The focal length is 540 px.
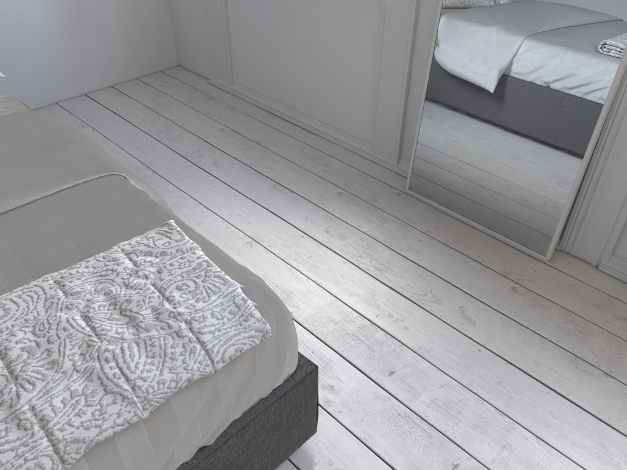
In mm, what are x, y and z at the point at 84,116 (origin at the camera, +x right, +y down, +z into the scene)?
(-1252, -638, 2972)

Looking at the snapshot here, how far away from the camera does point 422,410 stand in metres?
1.53

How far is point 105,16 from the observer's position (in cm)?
310

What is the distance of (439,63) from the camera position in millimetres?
2047

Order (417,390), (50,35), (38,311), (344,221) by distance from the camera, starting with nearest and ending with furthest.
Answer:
1. (38,311)
2. (417,390)
3. (344,221)
4. (50,35)

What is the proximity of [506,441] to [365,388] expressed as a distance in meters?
0.40

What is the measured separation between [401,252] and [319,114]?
1.04 m

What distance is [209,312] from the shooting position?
1.04 m

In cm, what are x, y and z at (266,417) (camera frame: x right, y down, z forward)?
(-10, 41, 120)

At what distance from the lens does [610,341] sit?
1.74 metres

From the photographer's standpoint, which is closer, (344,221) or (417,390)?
(417,390)

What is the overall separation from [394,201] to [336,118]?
62cm

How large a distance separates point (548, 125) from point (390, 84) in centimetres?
74

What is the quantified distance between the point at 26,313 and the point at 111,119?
216 cm

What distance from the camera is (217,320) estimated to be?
1033 mm

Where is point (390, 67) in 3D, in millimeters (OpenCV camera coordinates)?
(327, -707, 2311)

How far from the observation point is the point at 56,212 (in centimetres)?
135

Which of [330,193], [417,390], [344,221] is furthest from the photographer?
[330,193]

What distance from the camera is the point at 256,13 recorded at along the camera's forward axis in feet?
9.19

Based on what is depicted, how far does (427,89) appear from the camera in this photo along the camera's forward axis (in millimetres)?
2130

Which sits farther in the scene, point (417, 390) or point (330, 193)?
point (330, 193)

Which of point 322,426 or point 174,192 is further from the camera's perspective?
point 174,192

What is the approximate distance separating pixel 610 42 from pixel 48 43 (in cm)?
271
